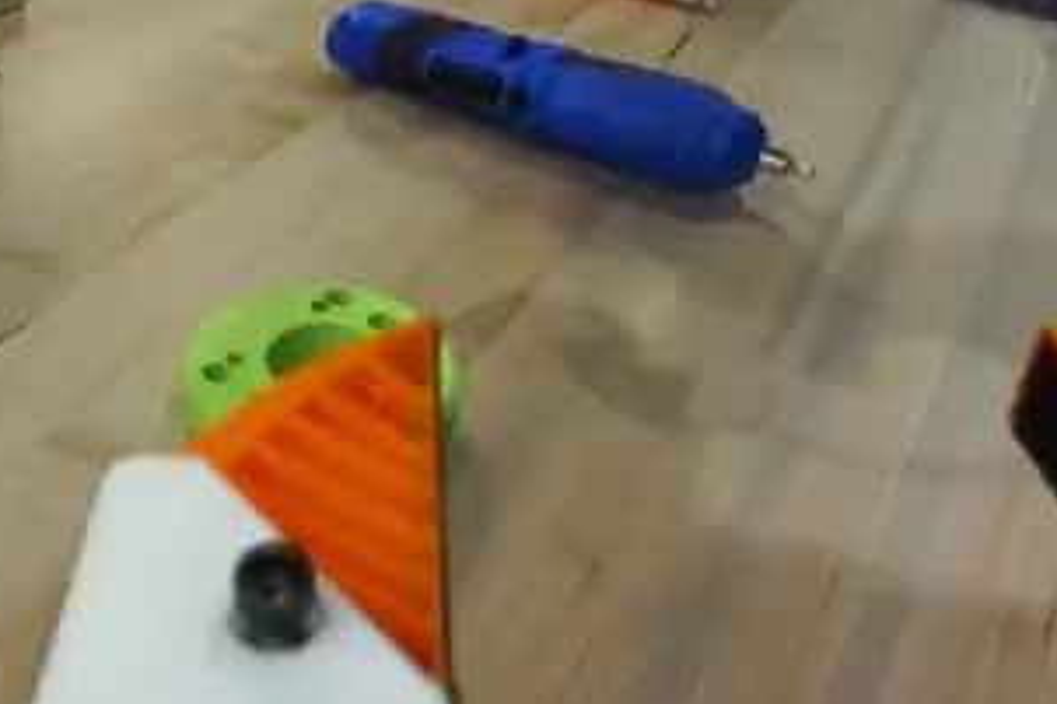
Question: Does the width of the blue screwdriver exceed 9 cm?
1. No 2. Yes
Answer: 1

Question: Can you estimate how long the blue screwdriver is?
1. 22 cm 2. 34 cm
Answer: 1

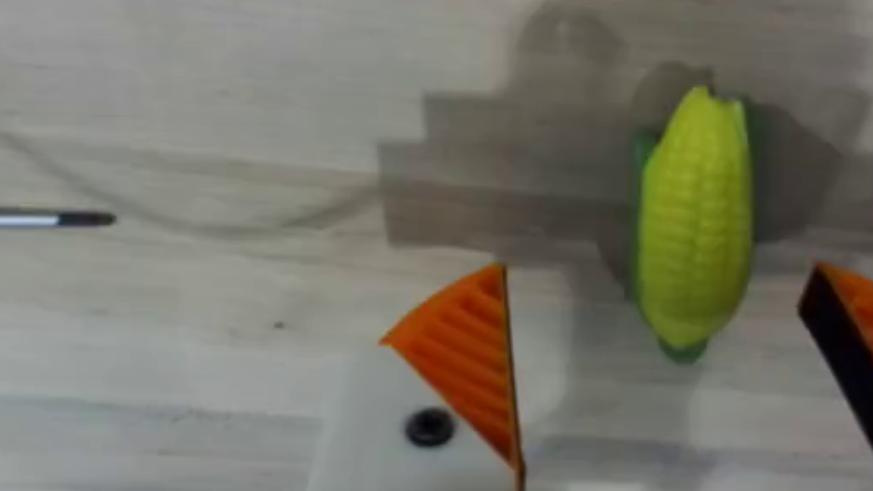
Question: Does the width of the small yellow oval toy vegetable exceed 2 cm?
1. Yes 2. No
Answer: 1

